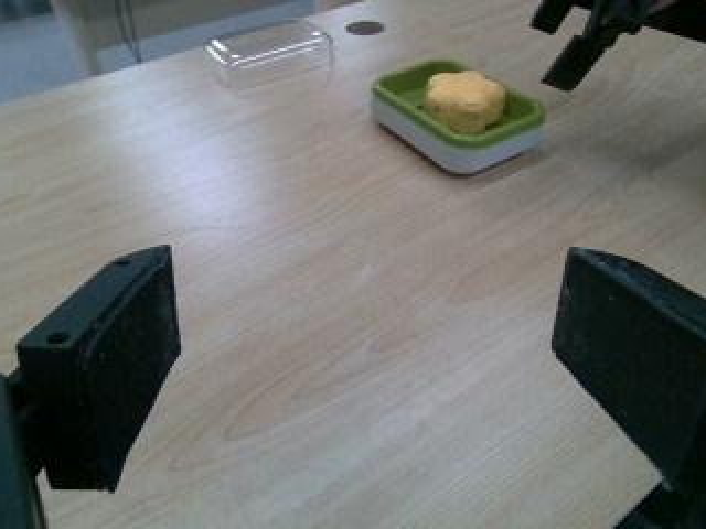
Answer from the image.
The dish at [413, 82] lies at roughly 45.2 cm from the camera.
The camera sees the spot at [376, 150] at a depth of 41.0 cm.
The spot at [188, 270] is at a depth of 31.3 cm.
The spot at [530, 393] appears at a camera distance of 25.1 cm.
Looking at the spot at [56, 386] and the spot at [636, 466], what sits nearer the lens is the spot at [56, 386].
The estimated depth of the spot at [126, 62] from the camera is 147.0 cm.
The spot at [393, 278] has a depth from the camera of 30.6 cm.
The distance separating the spot at [188, 270] and the dish at [413, 82] is roughly 27.8 cm.
